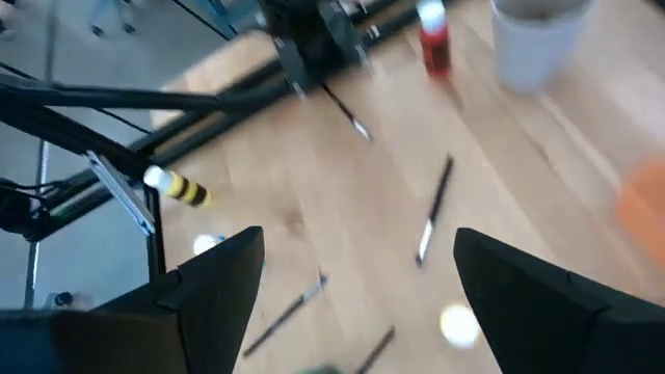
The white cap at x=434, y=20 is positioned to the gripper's right.
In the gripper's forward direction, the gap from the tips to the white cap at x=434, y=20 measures twelve inches.
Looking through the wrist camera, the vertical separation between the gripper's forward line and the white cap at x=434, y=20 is four inches up.
